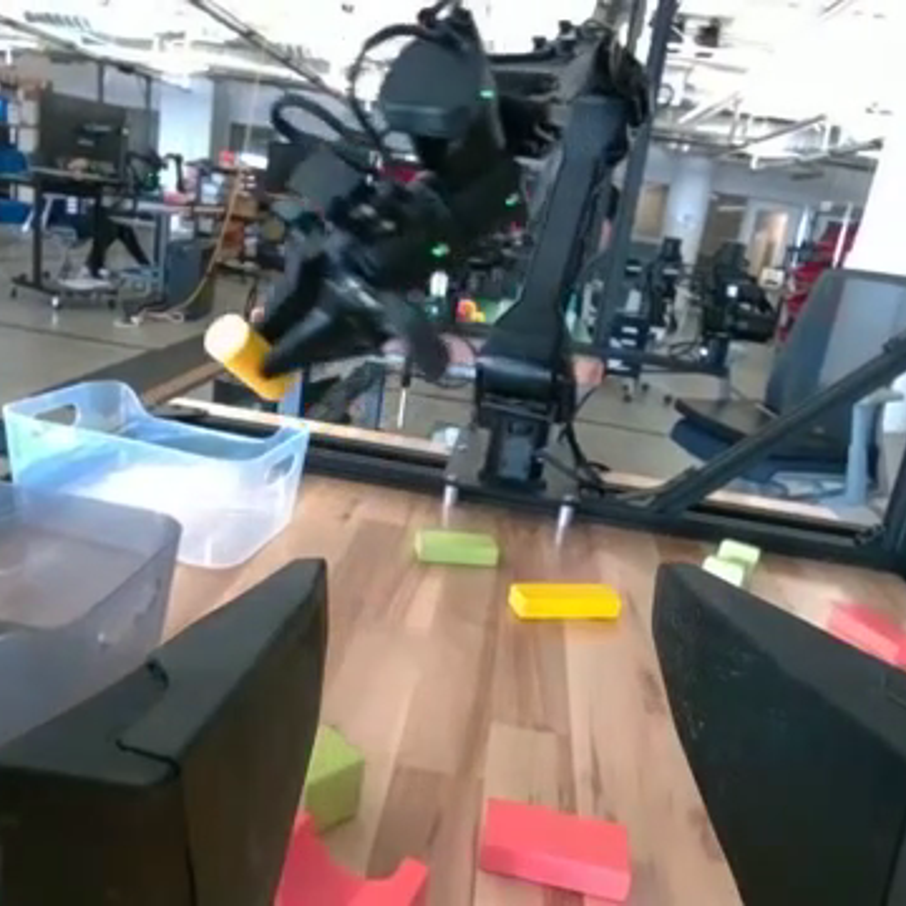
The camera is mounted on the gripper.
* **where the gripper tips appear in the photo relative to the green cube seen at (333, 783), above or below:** above
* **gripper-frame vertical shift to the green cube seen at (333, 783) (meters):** down by 0.186
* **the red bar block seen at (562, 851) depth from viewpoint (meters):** 0.331
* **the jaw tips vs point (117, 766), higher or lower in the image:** higher
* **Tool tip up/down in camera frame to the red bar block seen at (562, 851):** down
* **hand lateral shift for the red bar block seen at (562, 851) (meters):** right by 0.043
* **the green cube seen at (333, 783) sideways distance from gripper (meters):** left by 0.051
